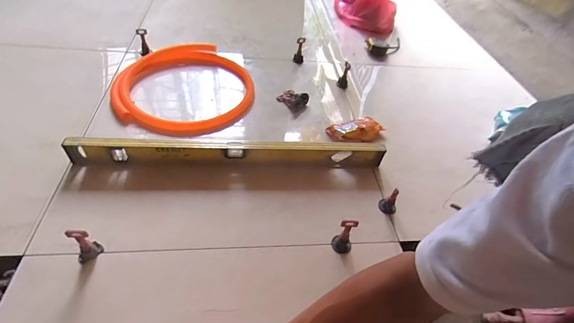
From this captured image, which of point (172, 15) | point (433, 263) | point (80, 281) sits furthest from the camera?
point (172, 15)

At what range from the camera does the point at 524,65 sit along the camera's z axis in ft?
3.996

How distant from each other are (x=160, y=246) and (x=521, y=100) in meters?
1.059

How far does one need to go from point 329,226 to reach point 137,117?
468 mm

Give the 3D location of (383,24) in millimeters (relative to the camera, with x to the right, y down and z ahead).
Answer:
(348, -496, 1107)

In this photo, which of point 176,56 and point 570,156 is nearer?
point 570,156

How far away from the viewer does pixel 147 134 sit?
629 millimetres

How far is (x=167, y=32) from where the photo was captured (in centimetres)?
102.4

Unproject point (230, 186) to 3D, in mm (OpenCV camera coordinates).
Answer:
(-110, 49, 595)

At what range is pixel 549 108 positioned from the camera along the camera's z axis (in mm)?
307

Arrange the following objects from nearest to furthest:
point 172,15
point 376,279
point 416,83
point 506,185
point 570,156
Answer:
point 570,156 < point 506,185 < point 376,279 < point 416,83 < point 172,15

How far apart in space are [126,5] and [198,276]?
1.110m

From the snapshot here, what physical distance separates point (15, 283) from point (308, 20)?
0.990m

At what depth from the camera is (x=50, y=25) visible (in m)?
1.073

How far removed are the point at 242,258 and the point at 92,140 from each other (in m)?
0.347

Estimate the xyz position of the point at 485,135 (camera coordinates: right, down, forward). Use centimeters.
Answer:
(50.7, -6.7, 77.8)

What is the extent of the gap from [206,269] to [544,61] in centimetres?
152.6

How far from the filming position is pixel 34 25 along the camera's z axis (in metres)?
1.059

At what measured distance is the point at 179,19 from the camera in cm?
103.5

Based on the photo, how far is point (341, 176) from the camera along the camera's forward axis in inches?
24.89

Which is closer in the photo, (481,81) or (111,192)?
(111,192)

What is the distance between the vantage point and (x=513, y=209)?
20.4cm

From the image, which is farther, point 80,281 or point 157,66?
point 157,66
